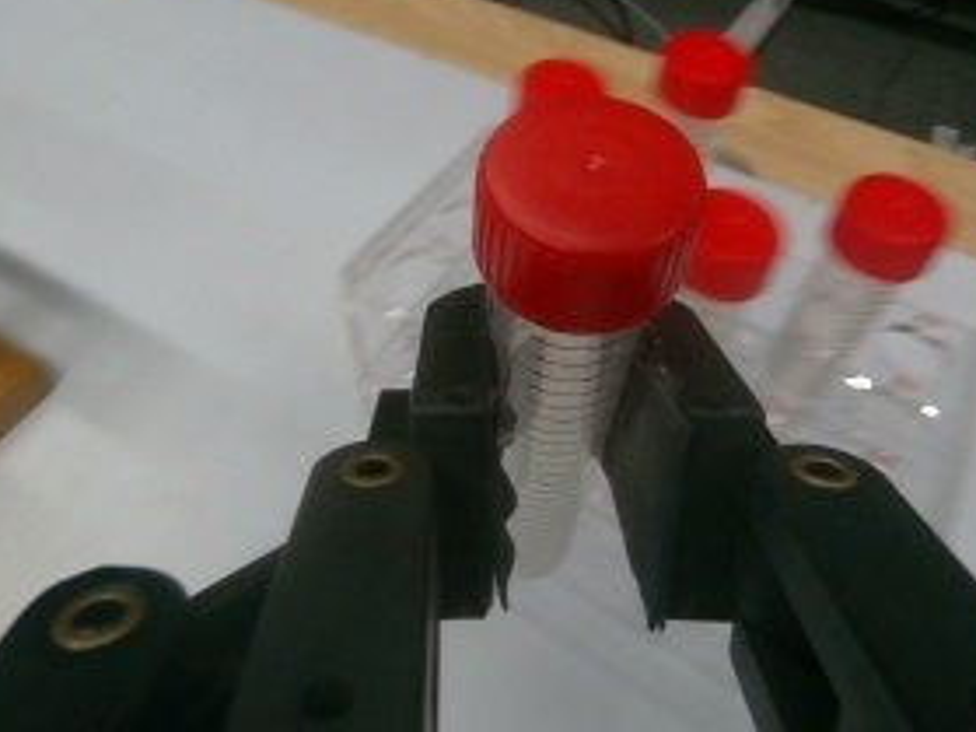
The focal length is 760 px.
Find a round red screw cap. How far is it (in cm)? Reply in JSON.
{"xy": [589, 180], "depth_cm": 6.6}
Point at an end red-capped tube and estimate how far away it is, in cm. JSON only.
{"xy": [739, 243], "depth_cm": 13.6}
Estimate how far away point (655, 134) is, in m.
0.069
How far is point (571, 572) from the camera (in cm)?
22.6
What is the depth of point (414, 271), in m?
0.207
